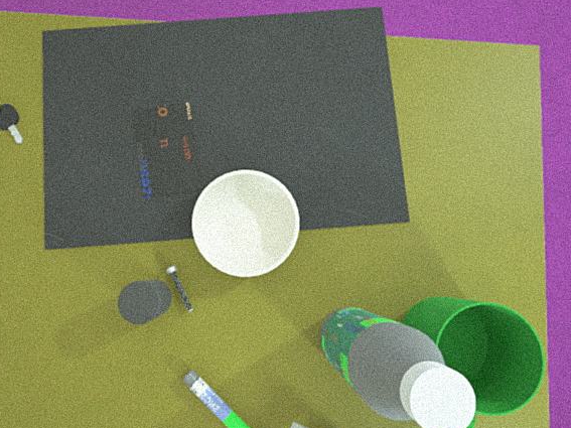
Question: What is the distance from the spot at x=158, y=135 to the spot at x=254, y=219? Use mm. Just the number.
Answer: 120

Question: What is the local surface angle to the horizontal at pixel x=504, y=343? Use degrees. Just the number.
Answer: 90

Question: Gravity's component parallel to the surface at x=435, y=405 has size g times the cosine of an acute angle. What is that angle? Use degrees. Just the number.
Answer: 90

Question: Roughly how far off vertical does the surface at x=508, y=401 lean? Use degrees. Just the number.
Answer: 0

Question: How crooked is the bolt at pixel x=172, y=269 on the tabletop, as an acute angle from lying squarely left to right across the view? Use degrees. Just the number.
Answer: 63

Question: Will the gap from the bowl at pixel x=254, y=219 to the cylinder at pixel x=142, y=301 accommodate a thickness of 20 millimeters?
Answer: Yes.

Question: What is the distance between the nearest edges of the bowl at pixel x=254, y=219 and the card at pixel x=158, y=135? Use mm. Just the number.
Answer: 21

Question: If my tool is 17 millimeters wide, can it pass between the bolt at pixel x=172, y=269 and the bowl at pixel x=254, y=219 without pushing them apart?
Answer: Yes.

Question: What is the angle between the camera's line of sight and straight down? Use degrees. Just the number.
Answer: 9

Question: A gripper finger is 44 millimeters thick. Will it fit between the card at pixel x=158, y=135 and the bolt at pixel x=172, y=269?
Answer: Yes.

